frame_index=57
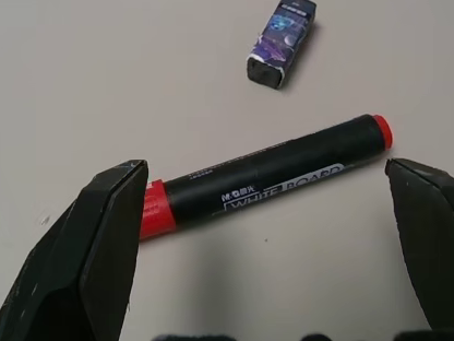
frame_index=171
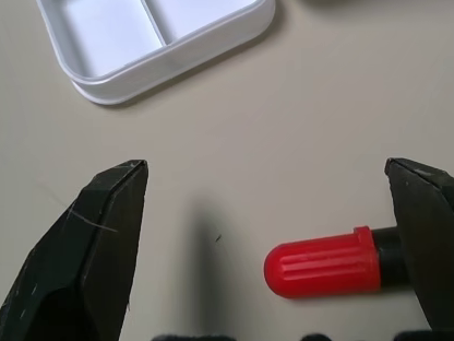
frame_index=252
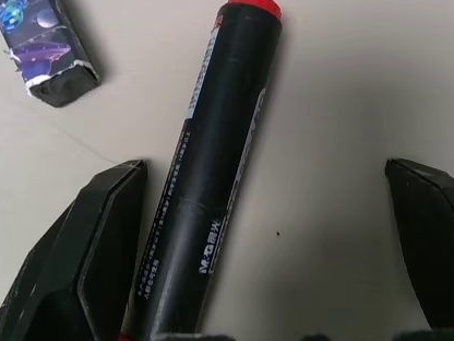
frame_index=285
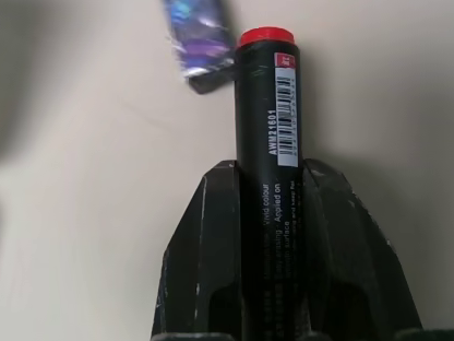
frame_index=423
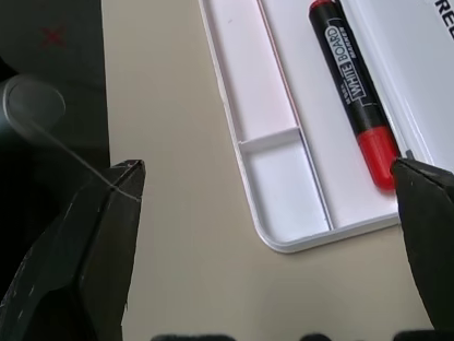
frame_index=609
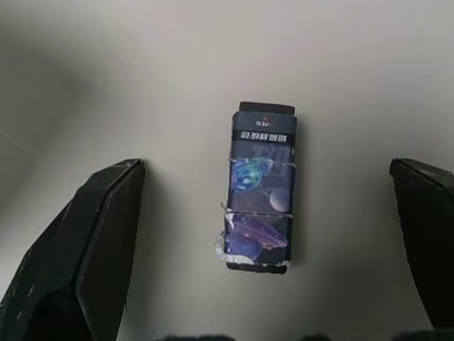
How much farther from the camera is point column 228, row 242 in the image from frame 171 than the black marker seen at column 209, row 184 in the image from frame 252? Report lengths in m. 0.039
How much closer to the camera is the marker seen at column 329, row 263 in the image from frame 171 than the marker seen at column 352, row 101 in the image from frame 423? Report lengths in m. 0.108
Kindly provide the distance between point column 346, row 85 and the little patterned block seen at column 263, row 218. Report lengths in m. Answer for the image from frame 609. 0.047
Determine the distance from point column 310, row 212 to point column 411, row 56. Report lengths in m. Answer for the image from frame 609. 0.056
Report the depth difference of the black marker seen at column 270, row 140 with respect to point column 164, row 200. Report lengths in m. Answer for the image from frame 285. -0.023
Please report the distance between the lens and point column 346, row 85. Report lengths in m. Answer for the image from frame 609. 0.122
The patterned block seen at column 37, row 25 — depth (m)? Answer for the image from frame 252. 0.113
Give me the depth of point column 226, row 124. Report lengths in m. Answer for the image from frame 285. 0.138
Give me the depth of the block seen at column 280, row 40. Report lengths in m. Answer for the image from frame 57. 0.185
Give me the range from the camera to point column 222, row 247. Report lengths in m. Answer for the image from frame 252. 0.118
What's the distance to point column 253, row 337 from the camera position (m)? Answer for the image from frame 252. 0.115
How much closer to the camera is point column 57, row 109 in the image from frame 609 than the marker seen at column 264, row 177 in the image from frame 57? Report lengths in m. 0.041
